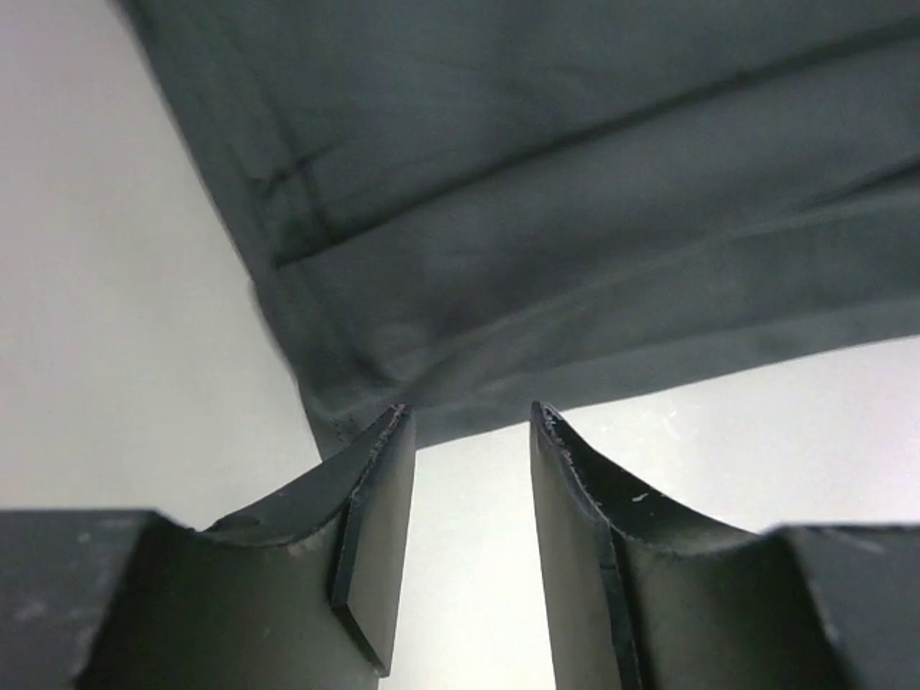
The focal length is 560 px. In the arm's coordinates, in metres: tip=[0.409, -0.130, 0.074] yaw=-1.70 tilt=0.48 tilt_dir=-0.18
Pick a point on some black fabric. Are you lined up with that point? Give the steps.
Black fabric: pixel (490, 204)
Where the gripper would land: (469, 350)
Gap right in the image ≈ 0.007 m
Gap up in the image ≈ 0.049 m
Image right, in the arm's axes = (cos(yaw), sin(yaw)) = (cos(-1.70), sin(-1.70)) = (-0.129, -0.992)
Image up, in the arm's axes = (-sin(yaw), cos(yaw)) = (0.992, -0.129)
Move = gap right × image right + gap up × image up = 0.007 × (-0.129, -0.992) + 0.049 × (0.992, -0.129) = (0.048, -0.013) m
Goal = tip + move = (0.409, -0.130) + (0.048, -0.013) = (0.457, -0.143) m
Distance to move = √(0.048² + (-0.013)²) = 0.050 m
Lined up (within 0.02 m)? 0.050 ≥ 0.02, so no
